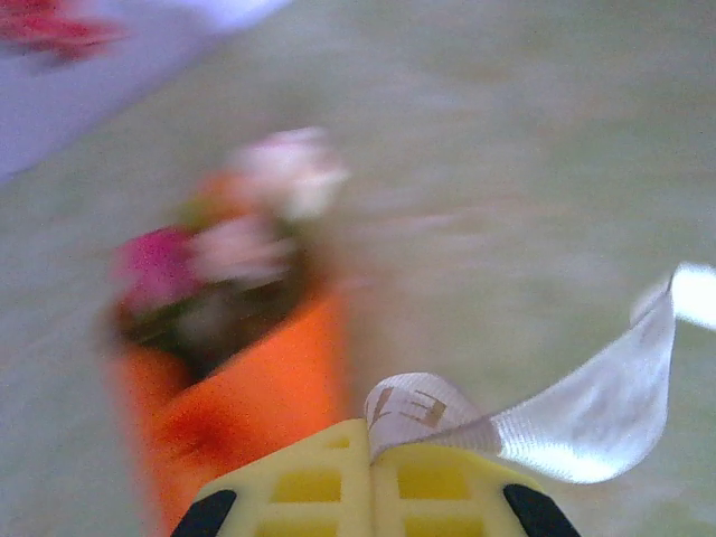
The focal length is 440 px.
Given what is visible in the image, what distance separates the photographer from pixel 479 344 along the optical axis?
273 mm

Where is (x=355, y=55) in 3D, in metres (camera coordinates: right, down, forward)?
(-0.004, -0.158, 0.320)

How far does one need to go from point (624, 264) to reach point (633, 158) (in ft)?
0.201

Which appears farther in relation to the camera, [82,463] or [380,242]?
[82,463]

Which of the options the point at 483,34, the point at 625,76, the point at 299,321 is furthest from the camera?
the point at 483,34

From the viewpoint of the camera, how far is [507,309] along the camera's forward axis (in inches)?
10.54

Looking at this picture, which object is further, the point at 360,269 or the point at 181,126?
the point at 181,126

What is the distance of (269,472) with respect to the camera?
2.70 inches

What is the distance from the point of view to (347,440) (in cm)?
8.0

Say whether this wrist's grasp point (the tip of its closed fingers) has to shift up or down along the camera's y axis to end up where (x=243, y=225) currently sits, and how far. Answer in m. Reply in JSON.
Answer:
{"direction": "up", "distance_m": 0.064}

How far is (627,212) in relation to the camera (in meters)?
0.247

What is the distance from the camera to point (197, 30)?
356mm

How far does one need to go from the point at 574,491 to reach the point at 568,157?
195 millimetres

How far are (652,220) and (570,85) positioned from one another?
0.310 ft

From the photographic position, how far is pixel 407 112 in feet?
0.989

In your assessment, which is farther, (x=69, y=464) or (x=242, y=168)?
(x=69, y=464)

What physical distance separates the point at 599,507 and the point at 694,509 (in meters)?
0.044

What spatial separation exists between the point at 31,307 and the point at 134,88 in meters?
0.246

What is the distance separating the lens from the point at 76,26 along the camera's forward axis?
32.3 centimetres

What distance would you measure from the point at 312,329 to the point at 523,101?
19.2 cm

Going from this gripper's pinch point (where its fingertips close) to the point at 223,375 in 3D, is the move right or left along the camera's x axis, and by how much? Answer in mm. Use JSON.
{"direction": "left", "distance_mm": 74}

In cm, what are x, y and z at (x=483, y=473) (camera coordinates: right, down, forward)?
(1.9, 3.2, 6.7)

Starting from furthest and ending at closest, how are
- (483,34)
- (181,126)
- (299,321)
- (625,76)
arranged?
(181,126)
(483,34)
(625,76)
(299,321)

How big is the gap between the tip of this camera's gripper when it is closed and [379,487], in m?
0.030

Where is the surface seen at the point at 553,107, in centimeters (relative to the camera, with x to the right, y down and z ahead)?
(11.8, -9.9, 26.5)

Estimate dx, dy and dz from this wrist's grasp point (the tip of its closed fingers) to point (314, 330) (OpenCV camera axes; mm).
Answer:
(-26, -4, 138)

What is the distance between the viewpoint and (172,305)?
0.919ft
